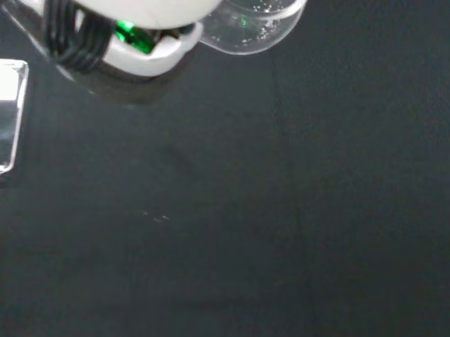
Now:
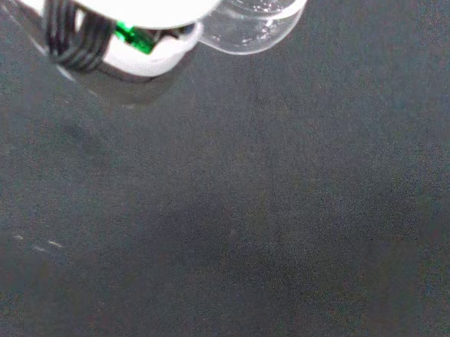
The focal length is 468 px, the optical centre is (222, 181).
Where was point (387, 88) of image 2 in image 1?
[370, 123]
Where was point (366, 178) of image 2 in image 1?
[355, 181]
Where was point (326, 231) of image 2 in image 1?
[329, 213]
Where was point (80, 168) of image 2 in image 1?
[177, 173]
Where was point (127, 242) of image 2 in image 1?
[208, 217]
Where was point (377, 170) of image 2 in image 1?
[362, 176]
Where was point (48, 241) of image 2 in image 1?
[162, 216]
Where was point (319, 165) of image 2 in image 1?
[325, 172]
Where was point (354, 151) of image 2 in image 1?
[348, 164]
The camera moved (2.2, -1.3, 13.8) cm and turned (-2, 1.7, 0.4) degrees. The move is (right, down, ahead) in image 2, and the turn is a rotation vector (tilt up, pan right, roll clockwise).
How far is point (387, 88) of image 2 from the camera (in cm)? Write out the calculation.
In image 1: (370, 123)
Lens distortion: small
With the camera's turn undone = (370, 123) rotated by (2, -1.7, -0.4) degrees = (355, 106)
Shift in x = 355 − 387 = -32 px
Pixels from centre = 355 − 222 = 133 px
Depth = (focal length × move right − pixels from centre × move ahead) / shift = (468 × 2.2 − 133 × 13.8) / (-32) = (1029.6 − 1835.4) / (-32) = -805.8 / (-32) = 25.2 cm
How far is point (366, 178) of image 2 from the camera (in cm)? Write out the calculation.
In image 1: (355, 181)
Lens distortion: small
With the camera's turn undone = (355, 181) rotated by (2, -1.7, -0.4) degrees = (340, 164)
Shift in x = 340 − 366 = -26 px
Pixels from centre = 340 − 222 = 118 px
Depth = (focal length × move right − pixels from centre × move ahead) / shift = (468 × 2.2 − 118 × 13.8) / (-26) = (1029.6 − 1628.4) / (-26) = -598.8 / (-26) = 23.0 cm
